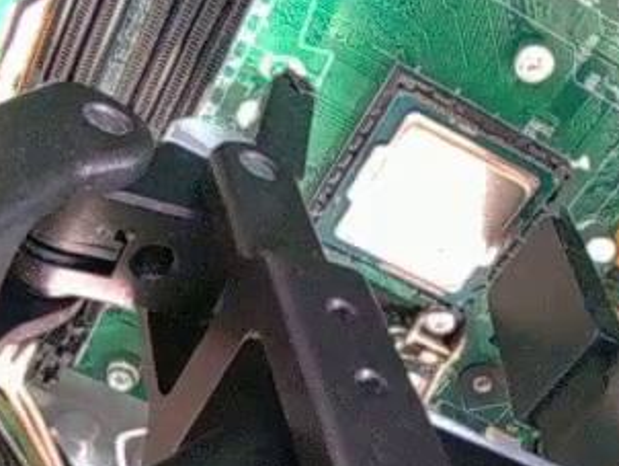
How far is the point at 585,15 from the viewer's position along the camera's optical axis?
0.489 ft

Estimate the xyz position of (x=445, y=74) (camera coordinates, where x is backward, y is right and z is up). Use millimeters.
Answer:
(-158, 27, 31)

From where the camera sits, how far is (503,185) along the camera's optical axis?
0.162 meters

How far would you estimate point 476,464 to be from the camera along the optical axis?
0.288 ft

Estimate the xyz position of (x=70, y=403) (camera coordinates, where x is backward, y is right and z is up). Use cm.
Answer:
(-22.4, -6.5, -4.7)

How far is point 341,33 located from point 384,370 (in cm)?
9.0

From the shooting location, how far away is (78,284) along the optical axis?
107 millimetres

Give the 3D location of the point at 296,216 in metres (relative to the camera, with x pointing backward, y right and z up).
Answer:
(-0.104, -0.002, 0.002)

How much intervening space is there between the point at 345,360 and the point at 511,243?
0.098 meters

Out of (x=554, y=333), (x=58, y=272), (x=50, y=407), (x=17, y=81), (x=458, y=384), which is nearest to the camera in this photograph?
(x=58, y=272)

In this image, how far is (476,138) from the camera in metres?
0.159

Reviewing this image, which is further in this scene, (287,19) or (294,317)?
(287,19)

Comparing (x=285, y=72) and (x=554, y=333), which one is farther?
(x=285, y=72)

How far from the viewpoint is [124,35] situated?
0.511 ft

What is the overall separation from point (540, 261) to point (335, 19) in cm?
5.9

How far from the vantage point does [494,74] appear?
157mm

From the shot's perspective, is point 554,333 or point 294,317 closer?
point 294,317

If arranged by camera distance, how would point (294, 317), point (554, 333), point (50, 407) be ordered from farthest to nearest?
1. point (50, 407)
2. point (554, 333)
3. point (294, 317)

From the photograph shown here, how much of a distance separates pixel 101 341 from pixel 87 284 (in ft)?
0.318

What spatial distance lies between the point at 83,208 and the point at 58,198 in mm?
10

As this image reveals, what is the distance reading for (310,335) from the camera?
0.267ft

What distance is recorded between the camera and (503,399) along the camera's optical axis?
0.199 meters

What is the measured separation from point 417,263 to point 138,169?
0.274 feet
